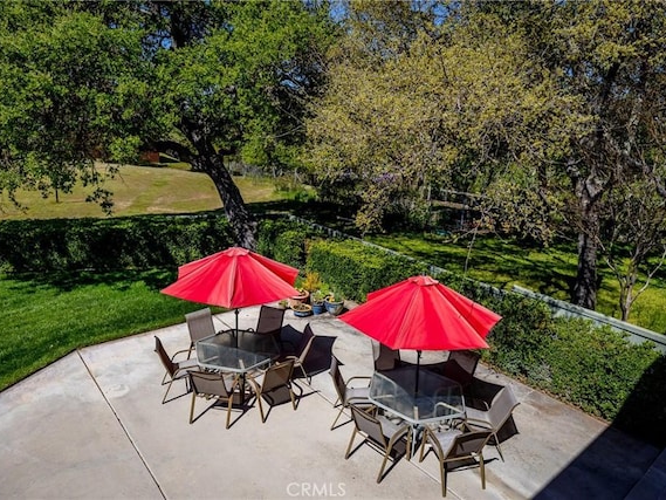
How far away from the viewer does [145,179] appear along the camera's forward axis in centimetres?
4113

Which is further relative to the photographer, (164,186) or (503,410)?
(164,186)

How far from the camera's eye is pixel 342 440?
21.2 feet

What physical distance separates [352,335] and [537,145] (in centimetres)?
598

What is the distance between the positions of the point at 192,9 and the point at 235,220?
308 inches

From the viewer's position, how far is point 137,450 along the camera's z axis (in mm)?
6145

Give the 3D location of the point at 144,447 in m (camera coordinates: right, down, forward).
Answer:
(-2.75, 2.89, 6.20)

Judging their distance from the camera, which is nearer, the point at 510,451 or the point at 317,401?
the point at 510,451

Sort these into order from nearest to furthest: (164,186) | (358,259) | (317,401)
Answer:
(317,401) → (358,259) → (164,186)

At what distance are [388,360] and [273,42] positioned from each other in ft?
35.7

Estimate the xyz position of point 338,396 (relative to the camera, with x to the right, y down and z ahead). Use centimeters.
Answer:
(10, 243, 710)

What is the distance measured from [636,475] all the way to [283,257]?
36.8ft

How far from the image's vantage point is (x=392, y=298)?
237 inches

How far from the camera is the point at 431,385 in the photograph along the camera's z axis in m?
6.41

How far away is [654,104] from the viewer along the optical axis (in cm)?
854

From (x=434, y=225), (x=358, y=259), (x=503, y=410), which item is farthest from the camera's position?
(x=434, y=225)

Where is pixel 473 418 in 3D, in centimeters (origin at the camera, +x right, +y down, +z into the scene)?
(208, 249, 635)

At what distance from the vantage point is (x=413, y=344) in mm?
5258

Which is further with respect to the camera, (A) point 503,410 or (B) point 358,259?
(B) point 358,259

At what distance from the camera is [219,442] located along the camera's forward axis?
634 cm

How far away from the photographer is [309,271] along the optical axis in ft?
45.4

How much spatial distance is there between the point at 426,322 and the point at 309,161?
9.09 m

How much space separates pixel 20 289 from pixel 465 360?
14.5 m
